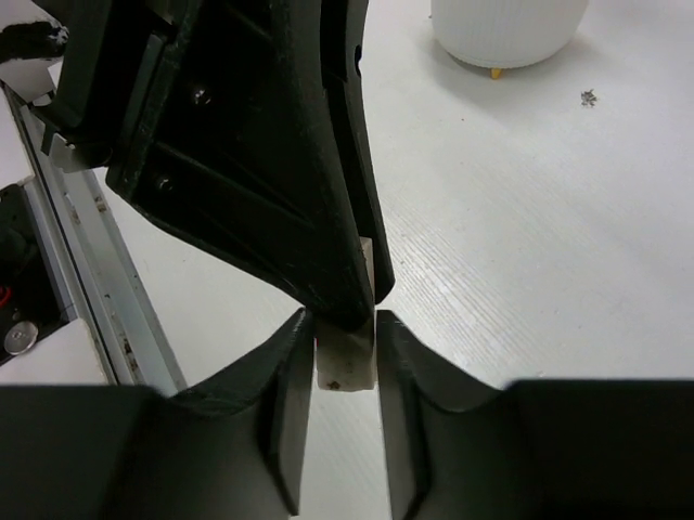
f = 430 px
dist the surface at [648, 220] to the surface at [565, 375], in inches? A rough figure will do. approx. 6 inches
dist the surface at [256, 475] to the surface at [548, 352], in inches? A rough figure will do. approx. 11 inches
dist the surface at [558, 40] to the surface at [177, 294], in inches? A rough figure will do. approx. 17 inches
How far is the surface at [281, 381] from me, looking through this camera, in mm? approx. 84 millimeters
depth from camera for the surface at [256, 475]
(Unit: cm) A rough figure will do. approx. 6 centimeters
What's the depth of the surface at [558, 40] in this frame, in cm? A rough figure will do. approx. 40 centimeters
